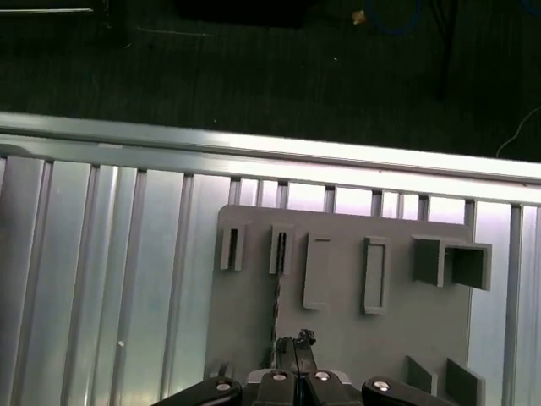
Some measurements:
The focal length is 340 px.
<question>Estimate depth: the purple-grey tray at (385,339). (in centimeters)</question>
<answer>26.6 cm</answer>
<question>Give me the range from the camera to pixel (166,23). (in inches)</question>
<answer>43.6 in</answer>
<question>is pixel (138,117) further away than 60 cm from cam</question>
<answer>Yes</answer>
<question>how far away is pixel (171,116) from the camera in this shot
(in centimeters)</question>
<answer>109.2 cm</answer>
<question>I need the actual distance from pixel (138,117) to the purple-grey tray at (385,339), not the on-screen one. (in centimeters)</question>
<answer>105.6 cm</answer>
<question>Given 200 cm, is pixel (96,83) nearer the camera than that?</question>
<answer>Yes</answer>
